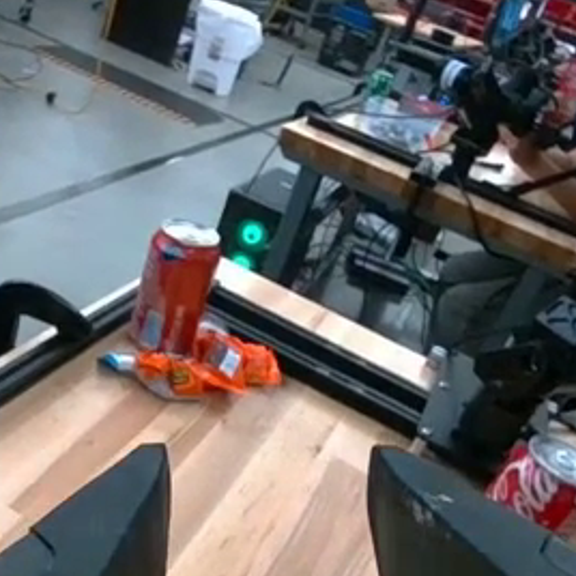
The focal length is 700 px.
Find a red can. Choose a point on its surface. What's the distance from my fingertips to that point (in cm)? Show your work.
Where the fingertips would meet: at (277, 482), depth ≈ 11.0 cm
Red can: at (181, 256), depth ≈ 61.8 cm
Forward = object depth − fingertip depth = 61.8 − 11.0 = 50.8 cm
Right of the fingertips ≈ -3.8 cm
Down from the fingertips ≈ -11.1 cm
Straight-line distance = √(forward² + right² + down²) = √(50.8² + (-3.8)² + (-11.1)²) = 52.1 cm
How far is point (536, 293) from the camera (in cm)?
155.1
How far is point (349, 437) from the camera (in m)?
0.663
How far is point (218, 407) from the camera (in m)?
0.641
